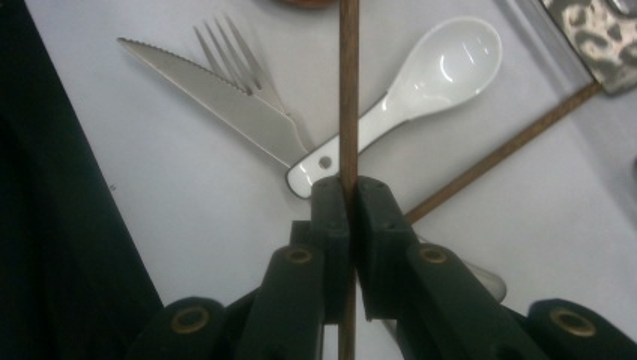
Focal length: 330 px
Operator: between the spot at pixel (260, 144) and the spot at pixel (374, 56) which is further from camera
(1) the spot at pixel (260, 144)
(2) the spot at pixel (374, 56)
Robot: (2)
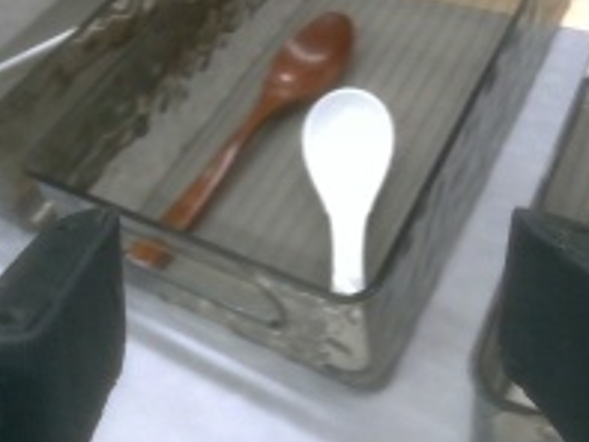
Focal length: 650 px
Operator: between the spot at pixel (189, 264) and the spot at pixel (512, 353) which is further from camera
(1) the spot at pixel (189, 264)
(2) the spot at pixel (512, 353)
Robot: (1)
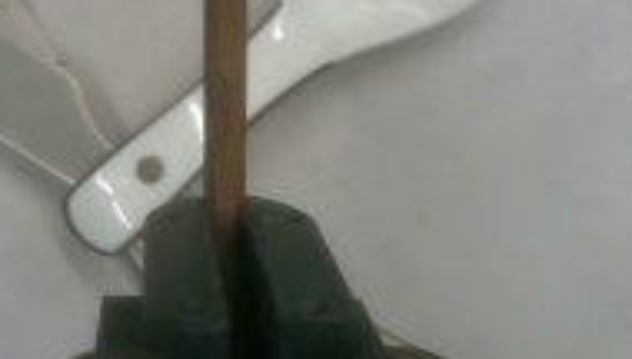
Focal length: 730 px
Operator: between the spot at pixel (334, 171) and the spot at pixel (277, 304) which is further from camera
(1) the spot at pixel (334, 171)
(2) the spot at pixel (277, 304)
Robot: (1)
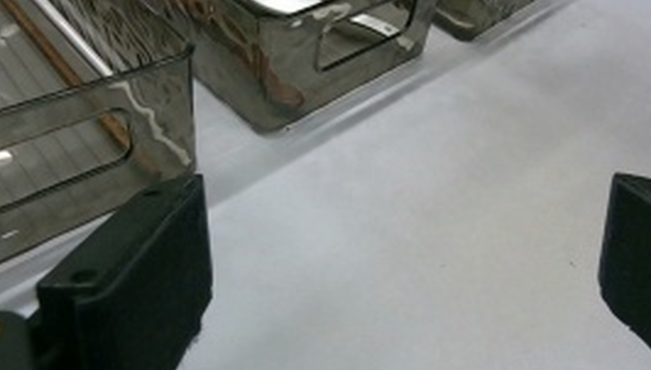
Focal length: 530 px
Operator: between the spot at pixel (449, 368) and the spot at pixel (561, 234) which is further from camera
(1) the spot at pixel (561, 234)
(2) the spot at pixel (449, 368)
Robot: (1)
